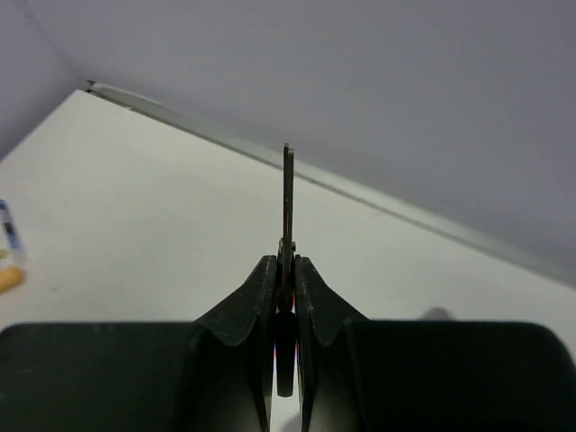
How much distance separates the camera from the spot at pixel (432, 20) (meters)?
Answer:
0.229 meters from the camera.
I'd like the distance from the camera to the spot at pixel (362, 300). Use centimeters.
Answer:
The camera is 38.3 centimeters from the spot at pixel (362, 300).
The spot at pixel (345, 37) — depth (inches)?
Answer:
10.9 inches.
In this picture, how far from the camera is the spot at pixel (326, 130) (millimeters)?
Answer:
388 millimeters from the camera.
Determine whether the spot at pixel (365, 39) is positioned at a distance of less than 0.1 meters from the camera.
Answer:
no
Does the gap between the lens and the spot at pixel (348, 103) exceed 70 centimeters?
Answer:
no
